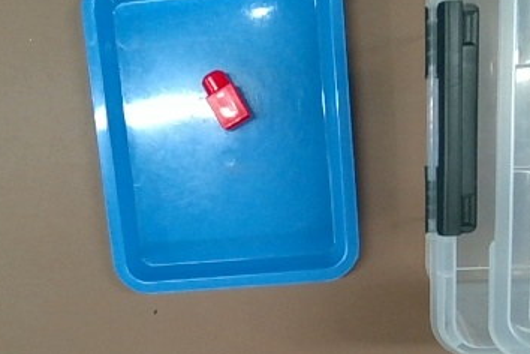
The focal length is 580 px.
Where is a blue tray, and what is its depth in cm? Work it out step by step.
Position in the image: (107, 171)
Opposite edges: (96, 136), (351, 113)
Span in pixels = sqrt((351 - 96)**2 + (136 - 113)**2) = 256 px
True span ~ 26.7 cm
Depth = focal length * true span / span in pixels = 580 * 26.7 / 256 = 60.5 cm
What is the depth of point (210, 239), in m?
0.646
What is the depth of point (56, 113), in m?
0.630
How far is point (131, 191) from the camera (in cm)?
63.7
